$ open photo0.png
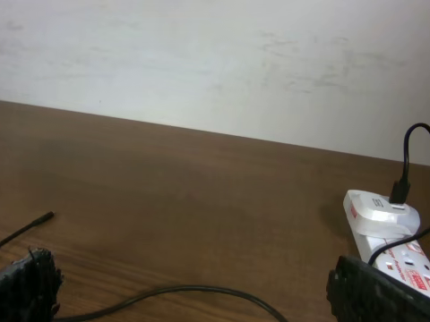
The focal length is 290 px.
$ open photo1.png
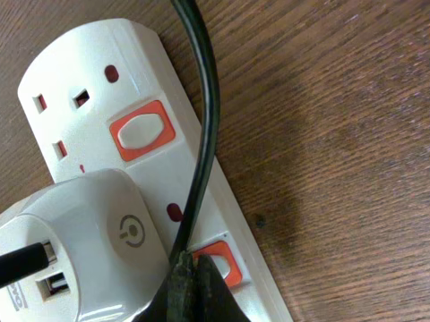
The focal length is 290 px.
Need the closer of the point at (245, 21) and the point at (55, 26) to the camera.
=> The point at (245, 21).
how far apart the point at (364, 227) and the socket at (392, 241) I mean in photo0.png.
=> 1.3 inches.
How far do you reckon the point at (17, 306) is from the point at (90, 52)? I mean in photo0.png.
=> 24.8 inches.
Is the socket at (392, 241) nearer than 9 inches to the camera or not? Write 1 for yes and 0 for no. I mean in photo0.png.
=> 0
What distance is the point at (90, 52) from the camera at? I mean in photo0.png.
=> 23.7 inches.
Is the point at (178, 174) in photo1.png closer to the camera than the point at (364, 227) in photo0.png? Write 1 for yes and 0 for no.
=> 1
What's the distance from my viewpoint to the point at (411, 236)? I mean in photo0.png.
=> 13.7 inches.
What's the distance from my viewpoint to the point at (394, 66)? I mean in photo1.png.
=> 3.8 inches.
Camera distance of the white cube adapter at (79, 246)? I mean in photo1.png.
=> 3.0 inches.
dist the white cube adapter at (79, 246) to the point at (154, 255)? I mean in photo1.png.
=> 0.9 inches.
